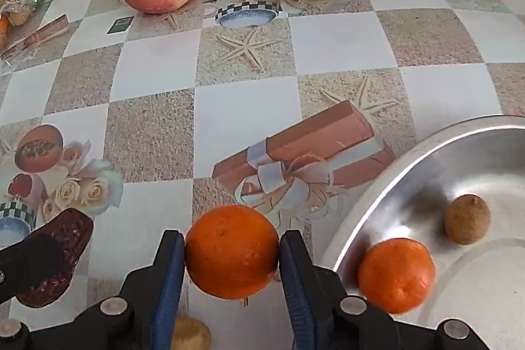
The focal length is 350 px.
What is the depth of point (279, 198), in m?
0.187
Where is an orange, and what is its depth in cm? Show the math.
Location: (231, 246)
Edges: (231, 205), (231, 299)
Apparent size = 299 - 205 = 94 px
True size ≈ 3.4 cm
Distance from the camera = focal length * true size / apparent size = 350 * 3.4 / 94 = 12.7 cm
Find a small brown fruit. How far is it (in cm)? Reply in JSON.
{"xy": [466, 220], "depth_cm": 13.8}
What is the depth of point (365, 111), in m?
0.191
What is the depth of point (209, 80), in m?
0.227
